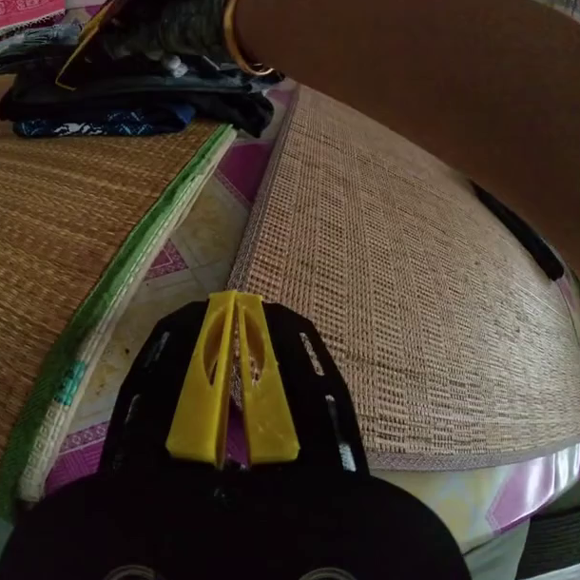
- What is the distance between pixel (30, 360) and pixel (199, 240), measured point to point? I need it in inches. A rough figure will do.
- 9 inches
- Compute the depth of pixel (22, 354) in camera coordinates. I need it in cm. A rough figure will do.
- 14 centimeters
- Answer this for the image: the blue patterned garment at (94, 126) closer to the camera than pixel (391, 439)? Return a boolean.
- False
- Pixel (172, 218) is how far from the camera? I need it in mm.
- 278 millimeters
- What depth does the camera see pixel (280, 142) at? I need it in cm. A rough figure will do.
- 45 centimeters
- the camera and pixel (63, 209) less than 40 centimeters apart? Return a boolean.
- True
